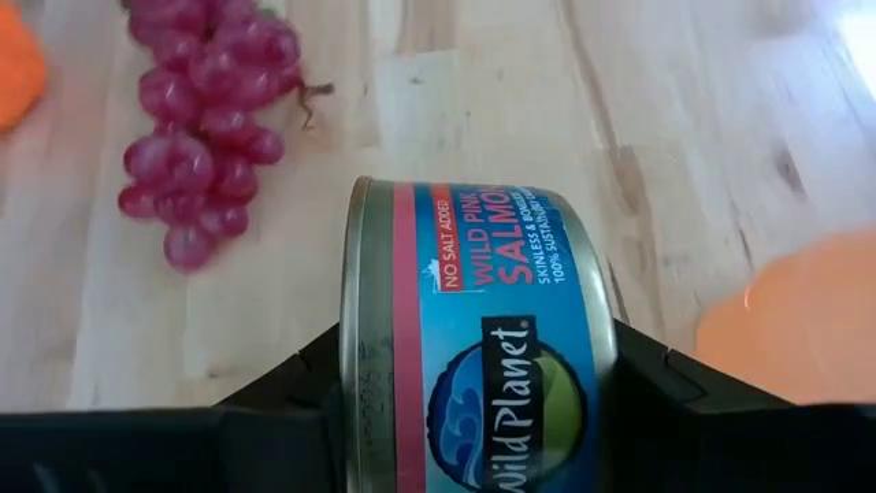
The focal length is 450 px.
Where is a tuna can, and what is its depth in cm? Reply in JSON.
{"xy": [479, 351], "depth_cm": 6.8}
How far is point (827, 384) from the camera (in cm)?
16.0
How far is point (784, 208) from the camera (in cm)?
18.2
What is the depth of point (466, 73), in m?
0.212
